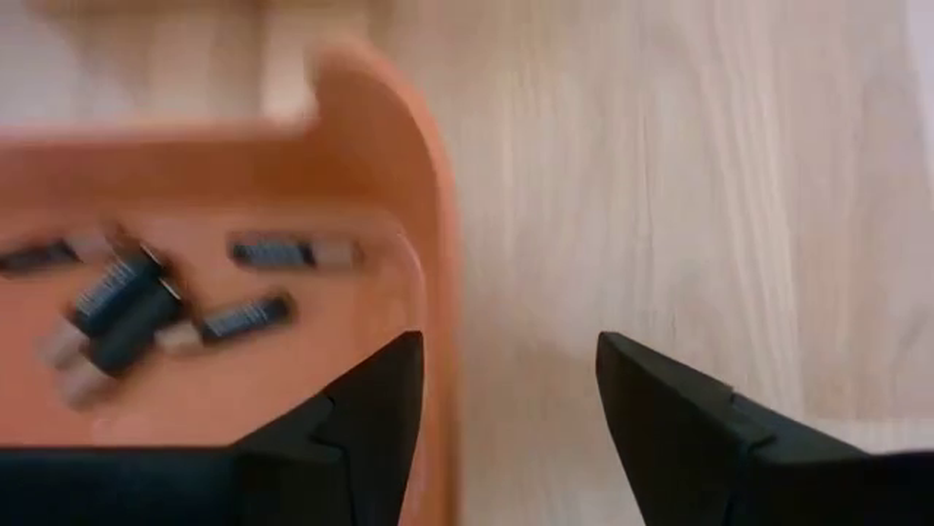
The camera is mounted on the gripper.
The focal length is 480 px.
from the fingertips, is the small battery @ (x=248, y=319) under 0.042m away no
